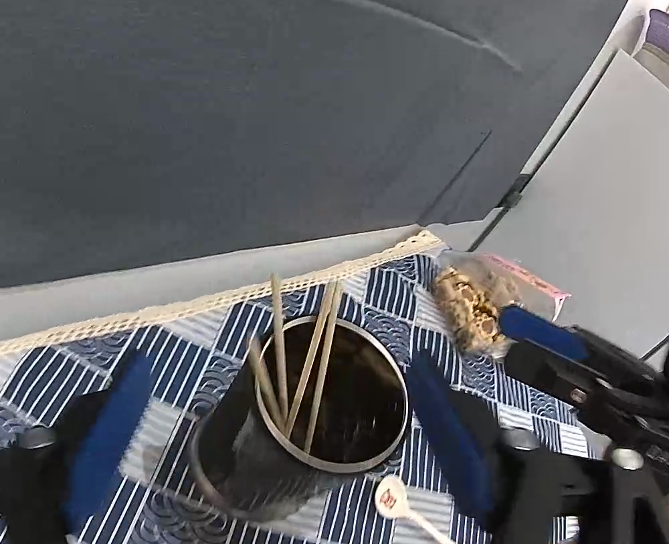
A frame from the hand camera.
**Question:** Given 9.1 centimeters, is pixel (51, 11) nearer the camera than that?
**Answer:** Nope.

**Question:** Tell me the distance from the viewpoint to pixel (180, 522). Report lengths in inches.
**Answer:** It's 10.5 inches away.

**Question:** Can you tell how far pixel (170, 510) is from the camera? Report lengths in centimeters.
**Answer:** Roughly 26.9 centimeters from the viewpoint.

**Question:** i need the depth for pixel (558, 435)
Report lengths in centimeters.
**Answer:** Around 52.8 centimeters.

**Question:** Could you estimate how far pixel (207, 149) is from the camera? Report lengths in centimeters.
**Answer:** It's about 31.8 centimeters away.

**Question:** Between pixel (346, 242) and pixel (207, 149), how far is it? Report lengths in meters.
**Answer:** It comes to 0.289 meters.

